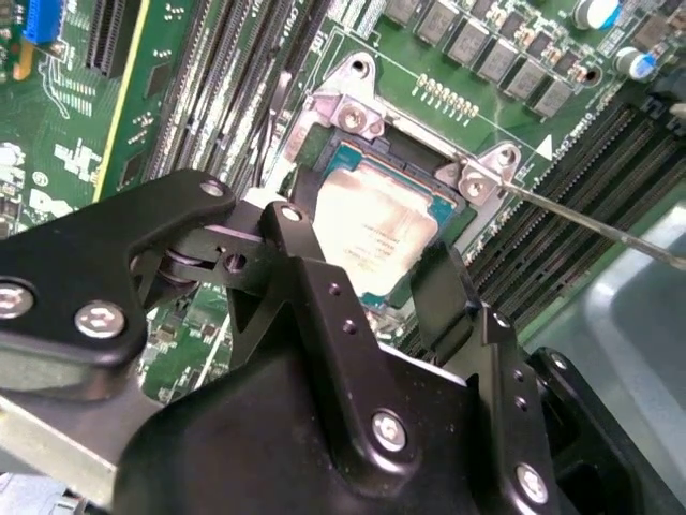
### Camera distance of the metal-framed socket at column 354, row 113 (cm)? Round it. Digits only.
13

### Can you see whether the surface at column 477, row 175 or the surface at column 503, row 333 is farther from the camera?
surface at column 477, row 175

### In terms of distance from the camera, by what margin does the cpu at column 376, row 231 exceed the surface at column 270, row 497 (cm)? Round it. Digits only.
10

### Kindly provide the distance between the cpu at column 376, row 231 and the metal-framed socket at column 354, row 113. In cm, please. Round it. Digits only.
4

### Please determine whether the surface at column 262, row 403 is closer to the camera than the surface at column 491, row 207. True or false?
true

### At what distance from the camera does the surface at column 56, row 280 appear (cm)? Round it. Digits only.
6

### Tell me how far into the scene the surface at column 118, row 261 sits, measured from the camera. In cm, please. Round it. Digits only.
7

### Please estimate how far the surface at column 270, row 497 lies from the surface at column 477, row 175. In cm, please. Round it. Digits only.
12

